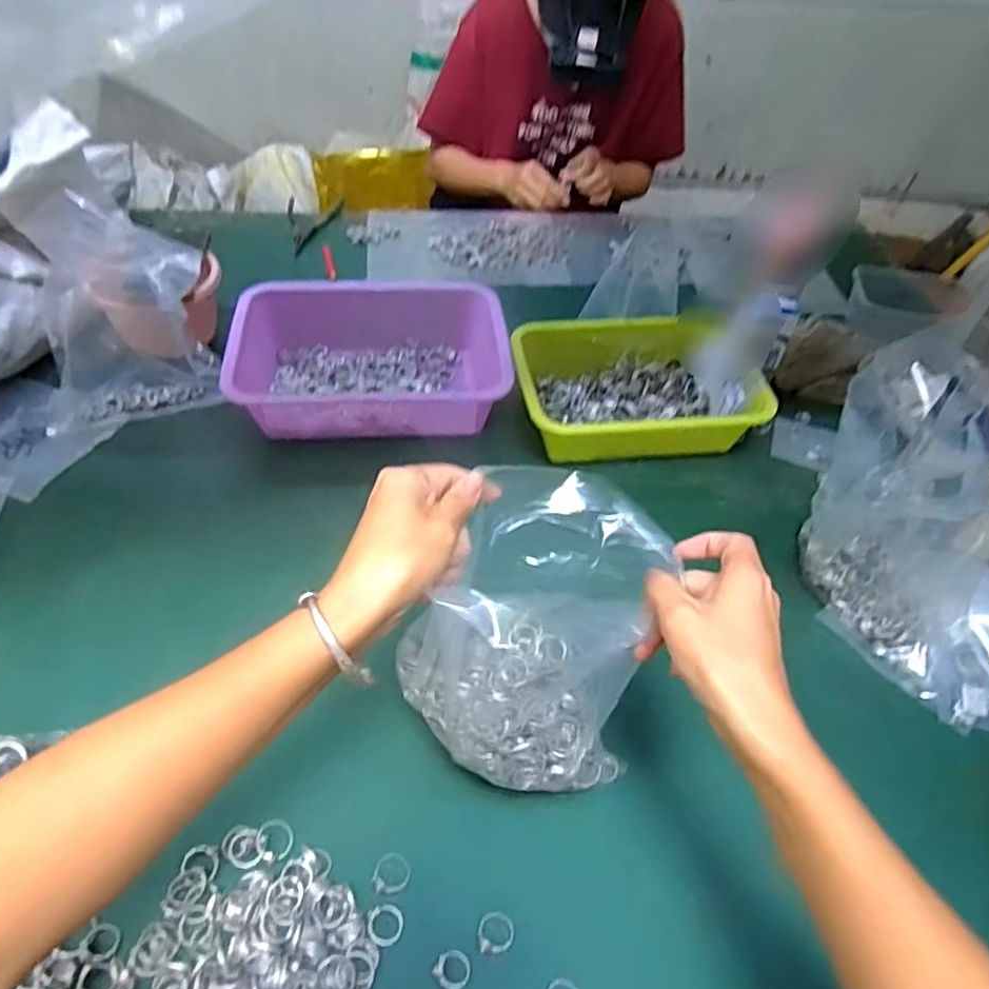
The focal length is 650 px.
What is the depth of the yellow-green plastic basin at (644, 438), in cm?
75.5
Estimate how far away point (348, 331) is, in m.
0.717
